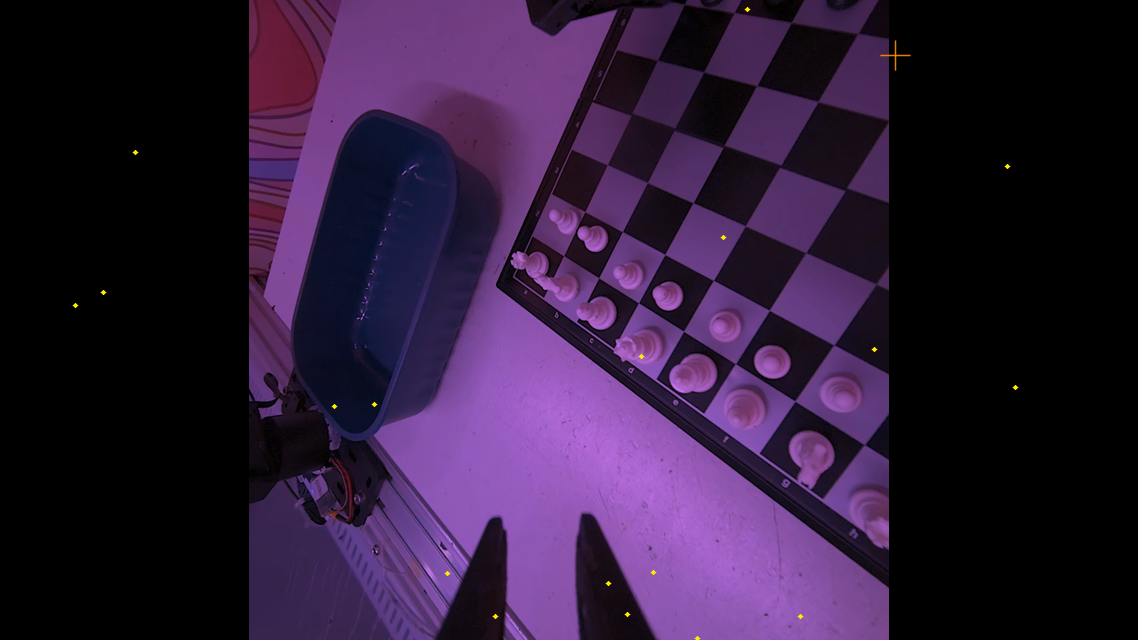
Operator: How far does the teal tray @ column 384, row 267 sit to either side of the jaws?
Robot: Left 15.5 centimetres.
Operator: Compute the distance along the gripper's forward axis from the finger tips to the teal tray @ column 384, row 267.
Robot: 33.0 centimetres.
